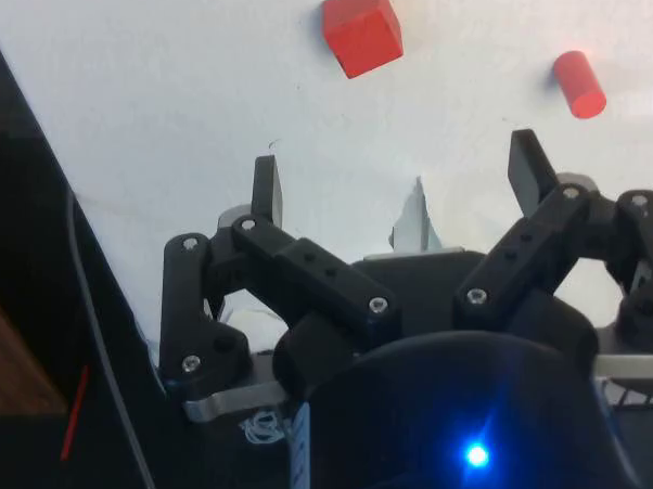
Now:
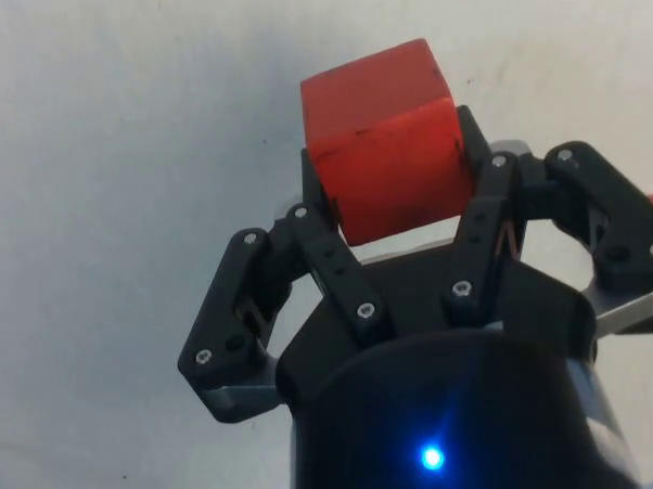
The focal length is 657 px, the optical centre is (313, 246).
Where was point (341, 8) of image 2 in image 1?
out of view
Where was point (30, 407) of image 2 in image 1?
[143, 216]
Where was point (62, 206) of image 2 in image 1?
[164, 71]
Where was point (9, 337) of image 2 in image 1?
[128, 166]
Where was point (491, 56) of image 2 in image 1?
out of view
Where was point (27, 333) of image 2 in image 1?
[141, 162]
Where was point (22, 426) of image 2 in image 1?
[137, 230]
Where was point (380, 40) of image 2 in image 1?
out of view
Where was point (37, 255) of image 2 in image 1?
[147, 106]
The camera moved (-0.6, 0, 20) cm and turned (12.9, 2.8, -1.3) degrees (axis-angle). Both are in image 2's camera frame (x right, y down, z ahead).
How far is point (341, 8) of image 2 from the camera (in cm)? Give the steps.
Match in image 1: out of view, so can't triangulate
Estimated depth ~ 34.4 cm
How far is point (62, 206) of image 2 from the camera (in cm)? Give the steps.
Match in image 1: (164, 71)
Lens distortion: small
With the camera's turn undone = (164, 71) rotated by (-12.9, -2.8, 1.3) degrees = (138, 218)
Disparity in x = 138 - 62 = 76 px
Pixels from centre = 138 - 313 = -175 px
Depth = (focal length * move right - pixels from centre * move ahead) / disparity = (657 * (-0.6) - (-175) * 20) / 76 = (-394.2 - (-3500)) / 76 = 3105.8 / 76 = 40.9 cm
